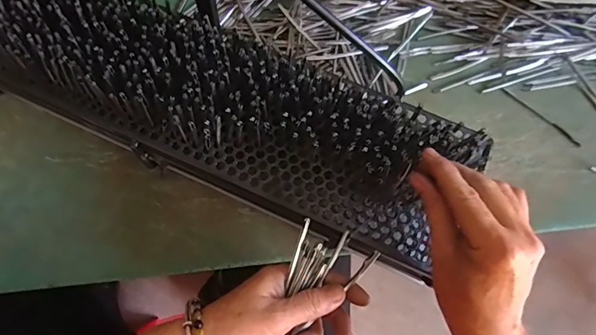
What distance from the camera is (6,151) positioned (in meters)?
0.448

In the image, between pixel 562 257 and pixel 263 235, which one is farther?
pixel 562 257

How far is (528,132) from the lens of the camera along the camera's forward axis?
503 mm

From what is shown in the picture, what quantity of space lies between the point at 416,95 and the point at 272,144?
21.4 centimetres

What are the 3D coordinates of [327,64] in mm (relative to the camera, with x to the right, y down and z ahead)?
(32, -124, 496)

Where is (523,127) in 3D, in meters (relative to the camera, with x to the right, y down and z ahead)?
(0.255, -0.047, 0.504)

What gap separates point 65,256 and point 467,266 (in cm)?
39.0

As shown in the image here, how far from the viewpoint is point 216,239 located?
432 mm

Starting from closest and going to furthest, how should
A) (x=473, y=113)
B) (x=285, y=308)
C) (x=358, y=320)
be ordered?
(x=285, y=308), (x=473, y=113), (x=358, y=320)

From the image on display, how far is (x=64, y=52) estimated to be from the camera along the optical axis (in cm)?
35.0

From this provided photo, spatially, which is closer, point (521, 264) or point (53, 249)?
point (521, 264)

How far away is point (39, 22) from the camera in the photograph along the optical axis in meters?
0.357

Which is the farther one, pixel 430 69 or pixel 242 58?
pixel 430 69

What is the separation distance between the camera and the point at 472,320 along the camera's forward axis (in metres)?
0.290

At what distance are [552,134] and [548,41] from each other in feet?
0.383

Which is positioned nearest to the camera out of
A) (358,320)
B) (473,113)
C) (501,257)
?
(501,257)

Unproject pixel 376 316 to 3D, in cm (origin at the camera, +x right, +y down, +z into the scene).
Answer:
(18.2, 36.2, 103.1)

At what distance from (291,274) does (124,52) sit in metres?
0.244

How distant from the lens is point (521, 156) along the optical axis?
1.620ft

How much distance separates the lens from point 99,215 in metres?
0.436

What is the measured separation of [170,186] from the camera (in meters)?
0.451

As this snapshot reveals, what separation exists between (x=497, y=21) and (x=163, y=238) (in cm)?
47.3

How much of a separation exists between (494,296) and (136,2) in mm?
382
